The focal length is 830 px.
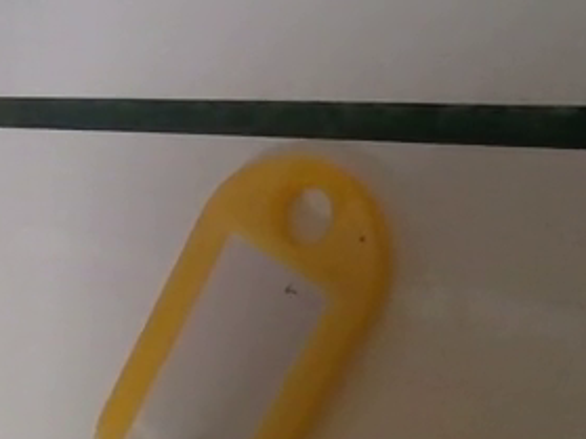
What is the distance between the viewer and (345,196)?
8.9cm

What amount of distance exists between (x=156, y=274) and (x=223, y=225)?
0.011 m

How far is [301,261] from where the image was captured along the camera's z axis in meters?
0.091

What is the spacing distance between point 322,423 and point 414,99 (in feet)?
0.117

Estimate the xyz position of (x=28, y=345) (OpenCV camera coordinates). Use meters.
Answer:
(-0.035, 0.017, 0.106)

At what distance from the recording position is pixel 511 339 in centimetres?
8.4

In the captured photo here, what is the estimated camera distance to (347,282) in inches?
3.50

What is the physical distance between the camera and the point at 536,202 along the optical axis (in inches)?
3.27

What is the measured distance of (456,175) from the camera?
8.6 cm

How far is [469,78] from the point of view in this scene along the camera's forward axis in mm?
86

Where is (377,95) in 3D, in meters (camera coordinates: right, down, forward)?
(0.008, -0.013, 0.089)

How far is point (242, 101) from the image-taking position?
3.72 inches

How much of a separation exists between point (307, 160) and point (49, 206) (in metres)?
0.036

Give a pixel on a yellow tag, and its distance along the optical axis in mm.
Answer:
(246, 328), 94 mm

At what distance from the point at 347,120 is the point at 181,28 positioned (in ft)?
0.076
